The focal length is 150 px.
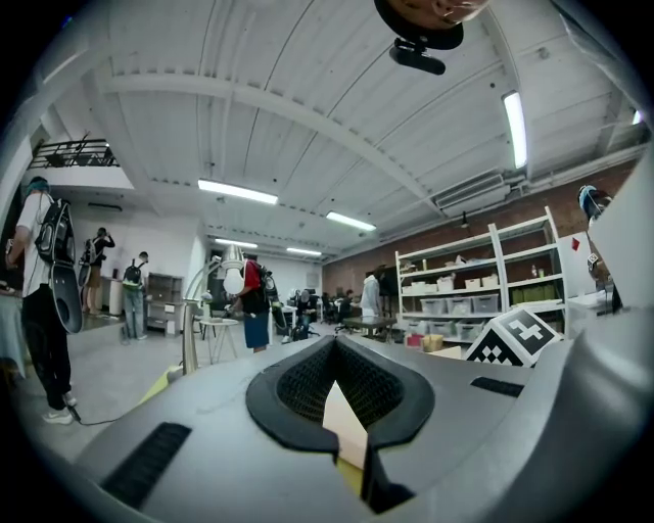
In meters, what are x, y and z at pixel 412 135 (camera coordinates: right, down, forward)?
(0.991, -1.546, 1.466)

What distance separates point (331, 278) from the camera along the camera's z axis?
6079mm

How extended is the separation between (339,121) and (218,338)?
4161mm

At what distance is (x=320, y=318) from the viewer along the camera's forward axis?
571.8 centimetres

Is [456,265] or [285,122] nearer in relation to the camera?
[285,122]

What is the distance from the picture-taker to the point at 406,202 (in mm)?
2924

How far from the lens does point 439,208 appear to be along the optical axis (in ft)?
8.750

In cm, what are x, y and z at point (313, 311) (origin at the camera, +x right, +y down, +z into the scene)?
(-41.1, 113.0, 336.2)

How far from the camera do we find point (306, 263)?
580.8 cm

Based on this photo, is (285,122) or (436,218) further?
(436,218)

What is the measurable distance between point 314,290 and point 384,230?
8.382ft

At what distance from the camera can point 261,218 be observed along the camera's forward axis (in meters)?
3.526

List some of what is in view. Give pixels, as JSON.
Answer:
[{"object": "folder", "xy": [345, 428]}]

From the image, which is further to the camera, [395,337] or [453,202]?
[395,337]

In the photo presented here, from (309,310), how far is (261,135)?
126.95 inches

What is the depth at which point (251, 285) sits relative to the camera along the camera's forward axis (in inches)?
62.02

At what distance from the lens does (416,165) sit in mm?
1948

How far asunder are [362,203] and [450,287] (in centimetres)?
232.7
